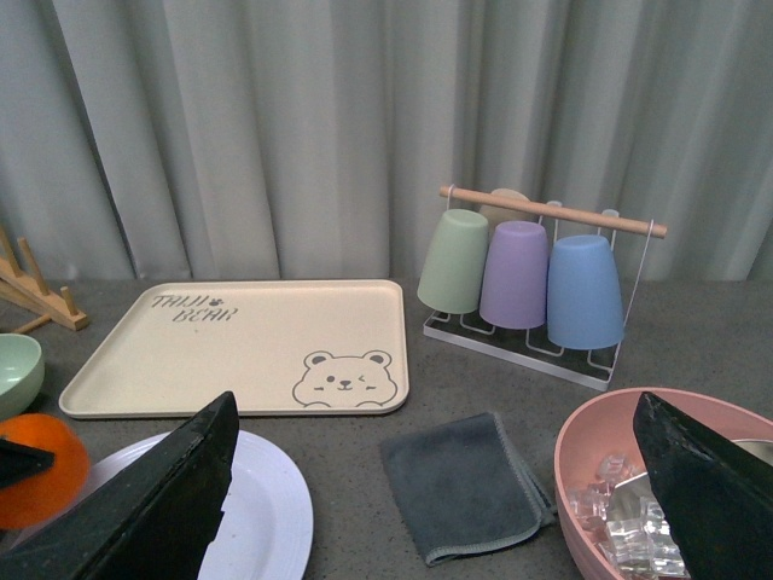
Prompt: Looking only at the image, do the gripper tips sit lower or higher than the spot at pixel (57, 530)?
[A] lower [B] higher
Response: B

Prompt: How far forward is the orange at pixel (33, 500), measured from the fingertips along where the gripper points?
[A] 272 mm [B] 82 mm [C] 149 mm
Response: C

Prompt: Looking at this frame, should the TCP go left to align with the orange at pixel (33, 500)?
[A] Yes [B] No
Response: A

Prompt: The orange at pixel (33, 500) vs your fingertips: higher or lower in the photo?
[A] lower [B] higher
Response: A

